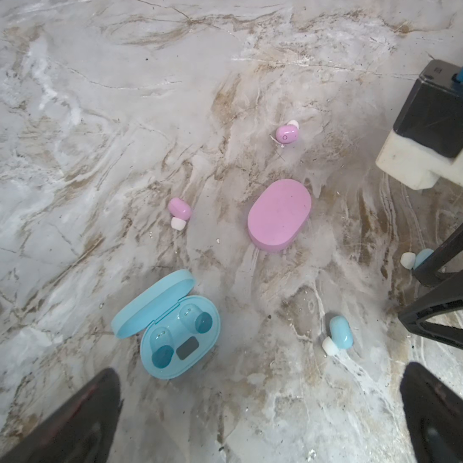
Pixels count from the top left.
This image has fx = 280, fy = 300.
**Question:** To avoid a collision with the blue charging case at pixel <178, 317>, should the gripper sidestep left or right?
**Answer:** Right

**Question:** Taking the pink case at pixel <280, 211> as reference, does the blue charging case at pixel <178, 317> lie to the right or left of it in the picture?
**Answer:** Left

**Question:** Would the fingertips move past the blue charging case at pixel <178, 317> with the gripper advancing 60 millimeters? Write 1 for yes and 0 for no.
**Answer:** 0

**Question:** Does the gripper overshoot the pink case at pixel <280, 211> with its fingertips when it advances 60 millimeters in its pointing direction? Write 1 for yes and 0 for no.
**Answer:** 0

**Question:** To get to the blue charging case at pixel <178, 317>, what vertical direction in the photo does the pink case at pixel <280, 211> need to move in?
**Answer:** Down

